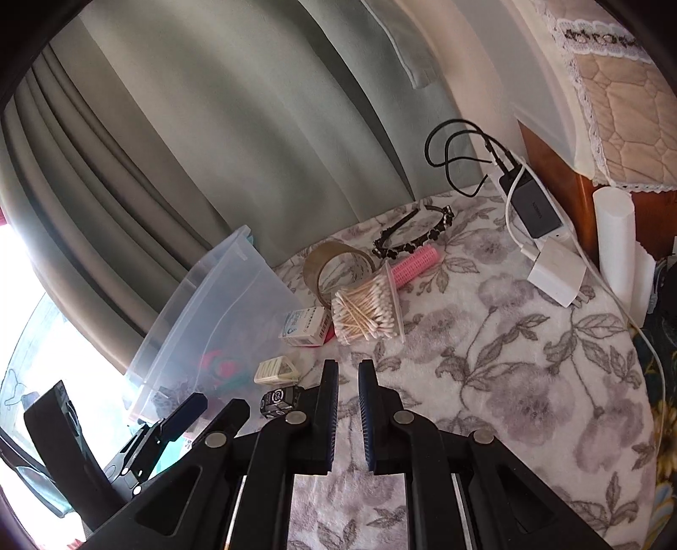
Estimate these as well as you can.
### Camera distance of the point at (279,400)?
27.5 centimetres

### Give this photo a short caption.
Small items on a floral cloth

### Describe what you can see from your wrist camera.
My black gripper is over a floral cloth holding a container of cotton swabs, a roll of brown tape, a dark headband, a pink roller, a clear plastic bin and some chargers with cables, with a curtain behind.

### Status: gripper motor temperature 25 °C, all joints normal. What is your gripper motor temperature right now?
25 °C

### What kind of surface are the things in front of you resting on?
A pale cloth with a grey floral pattern

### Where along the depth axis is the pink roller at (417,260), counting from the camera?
31.1 centimetres

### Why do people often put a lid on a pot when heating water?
A lid traps heat and steam, so the water boils faster.

